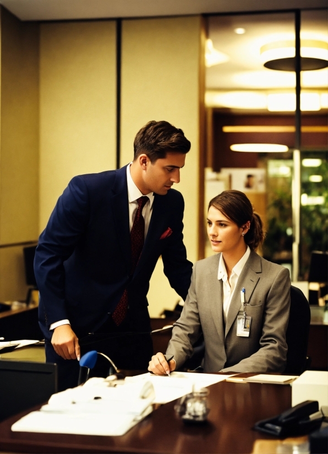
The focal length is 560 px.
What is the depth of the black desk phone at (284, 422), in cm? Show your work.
Edges: (255, 430), (318, 402)
True size parallel to the image plane ≈ 16.9 cm
Size in pixels = √((318 - 255)² + (430 - 402)²) = 69 px
Depth = focal length × true size / size in pixels = 560 × 16.9 / 69 = 137.2 cm
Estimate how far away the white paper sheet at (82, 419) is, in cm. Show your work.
Edges: (12, 425), (140, 421)
True size parallel to the image plane ≈ 31.5 cm
Size in pixels = √((140 - 12)² + (425 - 421)²) = 128 px
Depth = focal length × true size / size in pixels = 560 × 31.5 / 128 = 137.8 cm
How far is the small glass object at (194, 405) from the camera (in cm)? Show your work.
Edges: (174, 408), (209, 408)
True size parallel to the image plane ≈ 9.1 cm
Size in pixels = 209 - 174 = 35 px
Depth = focal length × true size / size in pixels = 560 × 9.1 / 35 = 145.6 cm
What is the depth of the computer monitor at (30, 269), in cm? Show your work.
Edges: (30, 246), (30, 285)
True size parallel to the image plane ≈ 35.5 cm
Size in pixels = 285 - 246 = 39 px
Depth = focal length × true size / size in pixels = 560 × 35.5 / 39 = 509.7 cm
